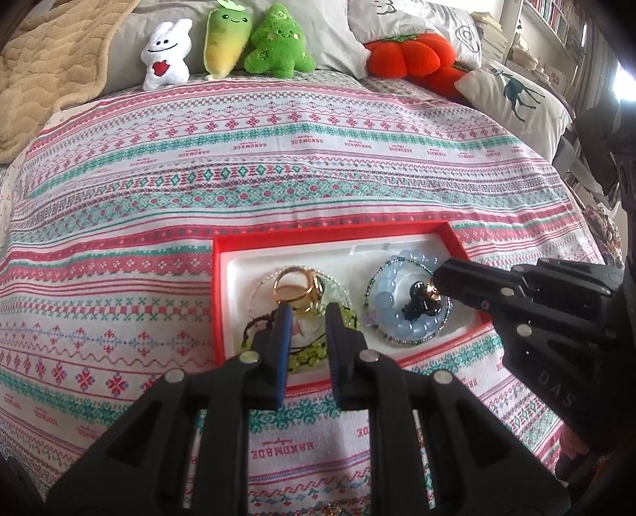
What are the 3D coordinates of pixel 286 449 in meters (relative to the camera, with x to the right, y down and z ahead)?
(-0.013, 0.125, 0.115)

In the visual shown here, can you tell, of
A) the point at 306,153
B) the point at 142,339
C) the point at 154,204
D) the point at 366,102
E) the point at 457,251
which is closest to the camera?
the point at 142,339

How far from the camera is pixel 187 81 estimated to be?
379 mm

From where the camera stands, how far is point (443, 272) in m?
0.120

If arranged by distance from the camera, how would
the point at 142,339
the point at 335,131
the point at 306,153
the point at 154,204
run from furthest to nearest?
the point at 335,131
the point at 306,153
the point at 154,204
the point at 142,339

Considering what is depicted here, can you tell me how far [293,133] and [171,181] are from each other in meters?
0.158

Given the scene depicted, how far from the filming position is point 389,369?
69 mm

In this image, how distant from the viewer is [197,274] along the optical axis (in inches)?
6.79

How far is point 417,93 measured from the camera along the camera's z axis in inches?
20.69

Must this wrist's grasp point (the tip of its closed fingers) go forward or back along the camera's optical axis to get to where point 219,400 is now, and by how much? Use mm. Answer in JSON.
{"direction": "back", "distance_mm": 74}

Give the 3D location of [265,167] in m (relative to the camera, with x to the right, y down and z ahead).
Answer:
(-0.042, -0.081, 0.228)

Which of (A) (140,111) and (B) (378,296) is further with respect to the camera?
(A) (140,111)

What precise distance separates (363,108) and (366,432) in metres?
0.404

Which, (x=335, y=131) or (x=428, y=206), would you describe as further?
(x=335, y=131)

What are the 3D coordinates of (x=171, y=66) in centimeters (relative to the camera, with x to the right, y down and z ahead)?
(-28.4, -38.4, 34.2)

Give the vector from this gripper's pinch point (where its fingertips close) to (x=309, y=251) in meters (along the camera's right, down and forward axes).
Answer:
(0.001, -0.034, 0.026)

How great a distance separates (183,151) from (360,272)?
0.249 meters

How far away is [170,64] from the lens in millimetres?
337

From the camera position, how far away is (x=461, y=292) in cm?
10.6

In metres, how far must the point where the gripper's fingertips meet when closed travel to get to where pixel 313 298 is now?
0.009

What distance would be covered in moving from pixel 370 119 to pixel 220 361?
0.359 metres

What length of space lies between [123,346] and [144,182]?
0.516 ft

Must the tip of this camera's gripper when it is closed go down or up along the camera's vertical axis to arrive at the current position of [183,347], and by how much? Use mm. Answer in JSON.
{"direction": "down", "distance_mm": 29}

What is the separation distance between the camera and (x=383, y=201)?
23.0 centimetres

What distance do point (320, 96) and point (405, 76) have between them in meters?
0.508

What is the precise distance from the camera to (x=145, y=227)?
177 mm

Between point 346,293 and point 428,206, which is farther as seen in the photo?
point 428,206
